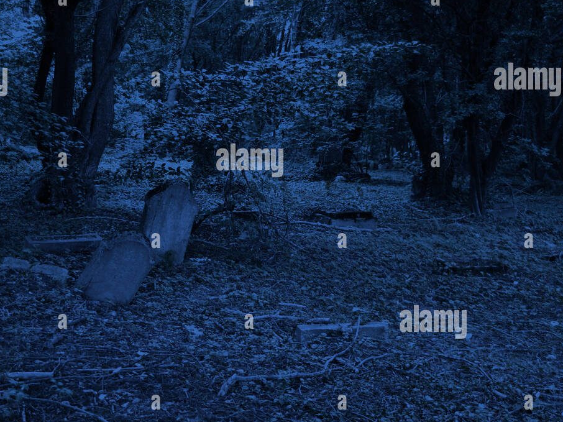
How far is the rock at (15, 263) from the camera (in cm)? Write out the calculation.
Opposite edges: (2, 262), (30, 265)
Real size: about 32.5 cm
Apparent size = sqrt((30 - 2)^2 + (265 - 262)^2) = 28 px
Focal length: about 630 px
Distance from the camera = focal length * real size / apparent size = 630 * 32.5 / 28 = 731.2 cm
